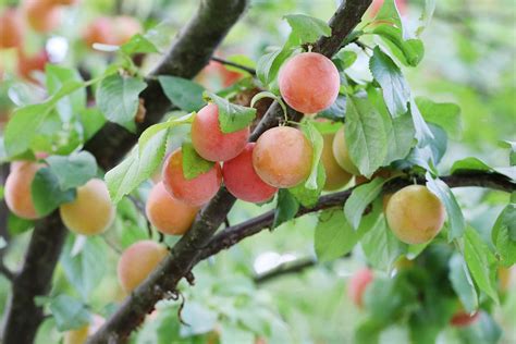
Question: Along the viewing direction, how far away is the spot at pixel [383, 73]?
A. 68.7cm B. 142.2cm
Answer: A.

Question: Along the viewing direction, how far away is the spot at pixel [188, 66]?
A. 304.7cm B. 562.1cm C. 89.5cm D. 165.2cm
Answer: C.

Question: Along the viewing direction, how far away is the green leaf seen at [365, 135]?
A. 38.7cm B. 70.0cm C. 126.7cm D. 229.2cm
Answer: B.

Question: Along the viewing direction, how far away is the spot at pixel [238, 115]?
A. 63.9cm B. 30.5cm
Answer: A.

Question: Along the viewing direction, how far away is the spot at pixel [23, 164]?
A. 133.2cm B. 308.0cm C. 202.6cm D. 87.6cm
Answer: D.

Question: What is the distance between the green leaf seen at [365, 135] and the spot at pixel [188, 66], measured point to point?
A. 23.1cm B. 6.7cm C. 12.4cm
Answer: A.

Question: distance the spot at pixel [383, 73] and the spot at pixel [238, 115]
A. 4.2cm B. 9.6cm C. 6.3cm D. 14.6cm
Answer: B.

